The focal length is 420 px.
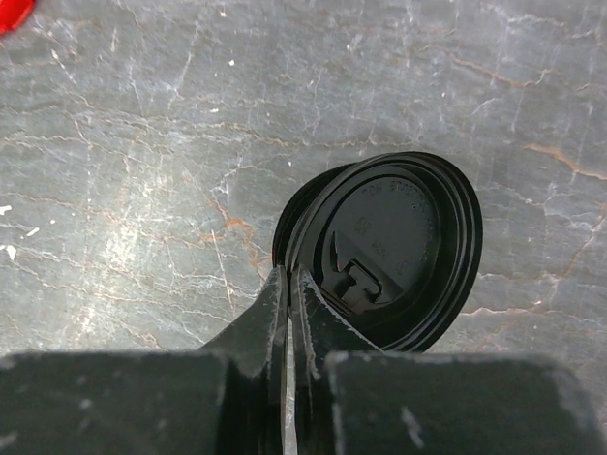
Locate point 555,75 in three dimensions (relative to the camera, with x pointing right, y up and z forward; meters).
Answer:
(0.138, 0.083, 0.231)

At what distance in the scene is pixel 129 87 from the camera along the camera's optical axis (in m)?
0.23

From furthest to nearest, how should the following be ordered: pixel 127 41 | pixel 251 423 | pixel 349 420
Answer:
pixel 127 41, pixel 251 423, pixel 349 420

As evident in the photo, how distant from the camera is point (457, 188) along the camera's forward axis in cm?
16.3

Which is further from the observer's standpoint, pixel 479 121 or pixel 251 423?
pixel 479 121

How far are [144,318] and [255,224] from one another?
84 millimetres

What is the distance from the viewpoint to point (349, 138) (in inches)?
9.15

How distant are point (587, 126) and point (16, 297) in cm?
33.8

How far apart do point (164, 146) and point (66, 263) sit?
8.8cm

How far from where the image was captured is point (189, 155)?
0.760 ft

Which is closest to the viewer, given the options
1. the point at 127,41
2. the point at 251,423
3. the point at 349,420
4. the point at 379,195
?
the point at 349,420

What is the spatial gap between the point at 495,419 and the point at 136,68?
24.5 centimetres

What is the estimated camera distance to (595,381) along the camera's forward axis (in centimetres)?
24.7

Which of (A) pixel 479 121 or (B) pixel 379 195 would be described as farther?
(A) pixel 479 121

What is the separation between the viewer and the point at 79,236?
0.770ft

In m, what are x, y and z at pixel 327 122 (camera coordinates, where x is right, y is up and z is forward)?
(0.013, 0.058, 0.232)

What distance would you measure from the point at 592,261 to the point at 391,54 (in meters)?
0.16

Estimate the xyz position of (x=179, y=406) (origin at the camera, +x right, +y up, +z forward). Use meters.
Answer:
(-0.009, -0.014, 0.031)

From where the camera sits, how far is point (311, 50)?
228 millimetres

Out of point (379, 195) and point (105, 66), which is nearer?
point (379, 195)

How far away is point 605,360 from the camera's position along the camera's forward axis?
24.6cm

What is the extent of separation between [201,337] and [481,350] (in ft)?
0.54

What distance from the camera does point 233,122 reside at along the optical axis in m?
0.23
